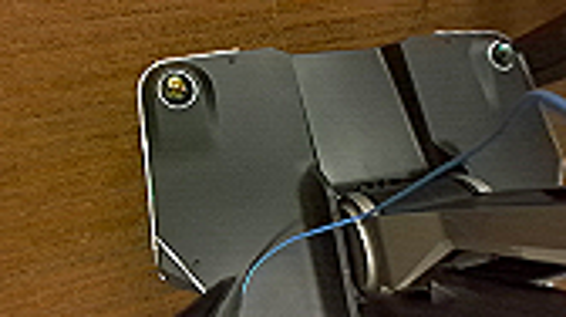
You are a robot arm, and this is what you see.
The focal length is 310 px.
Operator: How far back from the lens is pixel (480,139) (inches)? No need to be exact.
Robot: 20 inches
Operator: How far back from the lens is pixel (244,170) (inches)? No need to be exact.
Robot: 17 inches
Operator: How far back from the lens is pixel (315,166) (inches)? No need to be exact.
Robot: 17 inches
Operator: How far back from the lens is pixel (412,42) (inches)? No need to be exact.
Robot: 21 inches
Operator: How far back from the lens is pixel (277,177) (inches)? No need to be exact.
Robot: 17 inches
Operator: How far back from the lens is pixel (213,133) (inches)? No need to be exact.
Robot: 17 inches
